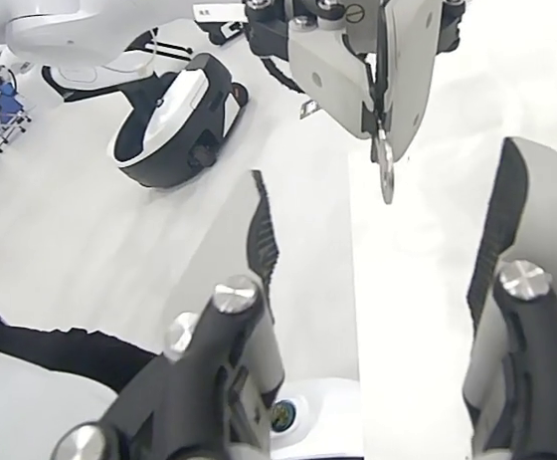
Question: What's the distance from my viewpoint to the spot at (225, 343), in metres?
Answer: 0.086 m or so.

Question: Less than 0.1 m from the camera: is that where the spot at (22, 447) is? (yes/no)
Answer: no

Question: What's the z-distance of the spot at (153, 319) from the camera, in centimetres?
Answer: Approximately 227.0 cm.

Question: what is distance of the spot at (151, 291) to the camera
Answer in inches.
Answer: Roughly 95.2 in from the viewpoint.

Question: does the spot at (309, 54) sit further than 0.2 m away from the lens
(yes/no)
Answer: no

